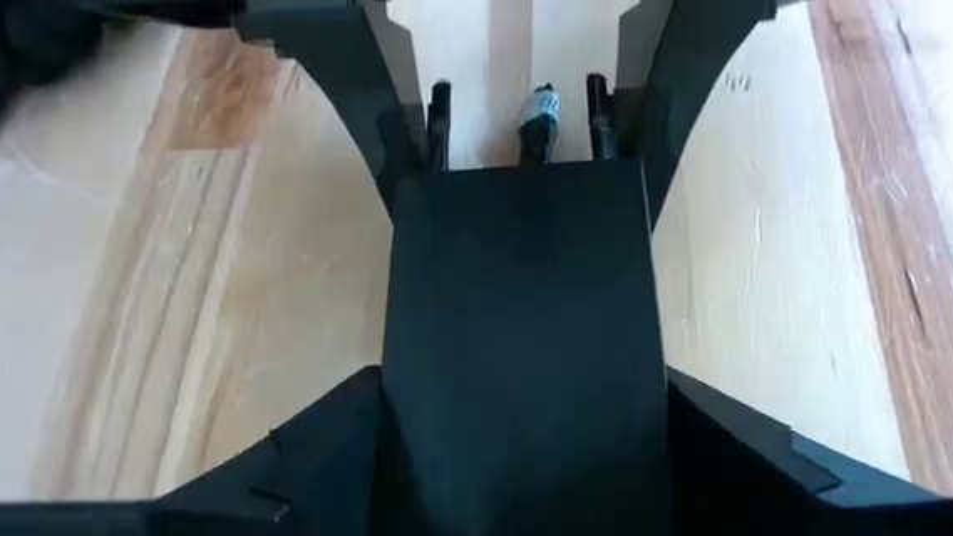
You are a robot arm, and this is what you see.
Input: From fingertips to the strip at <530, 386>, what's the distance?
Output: Looks like 1.9 cm.
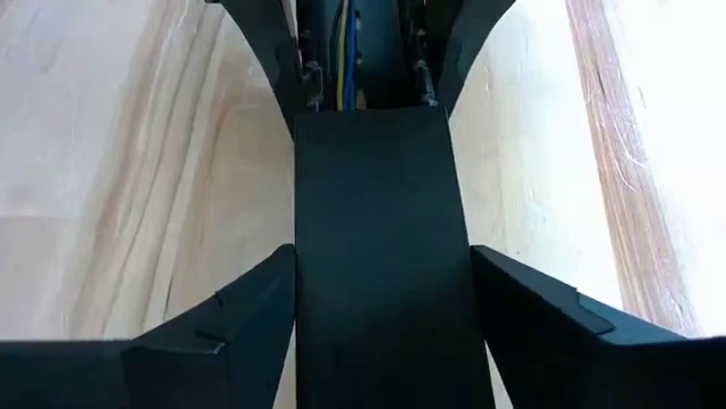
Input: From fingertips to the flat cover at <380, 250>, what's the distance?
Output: Looks like 1.6 cm.
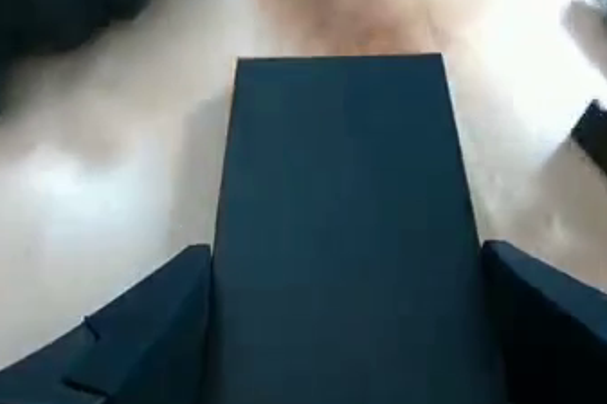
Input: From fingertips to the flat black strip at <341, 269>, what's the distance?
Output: Looks like 1.9 cm.
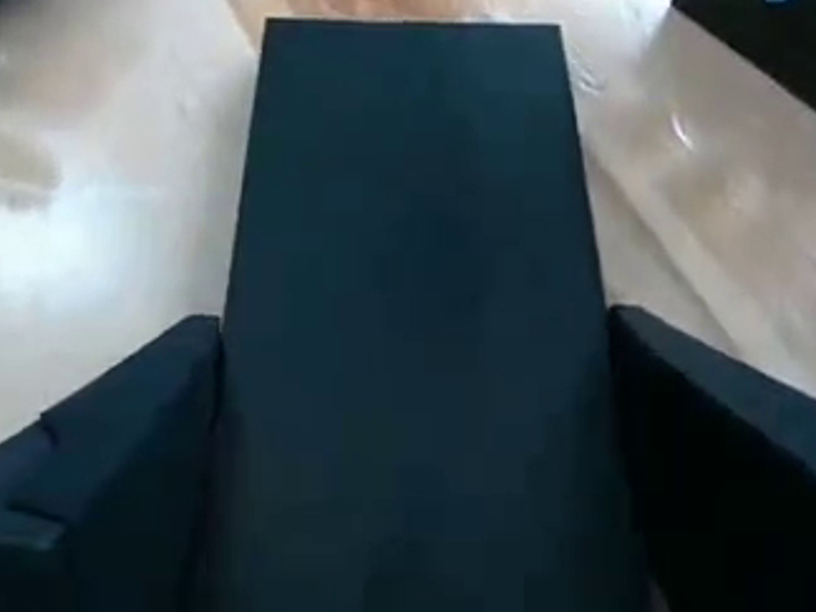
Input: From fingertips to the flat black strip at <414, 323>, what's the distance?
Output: Looks like 1.1 cm.
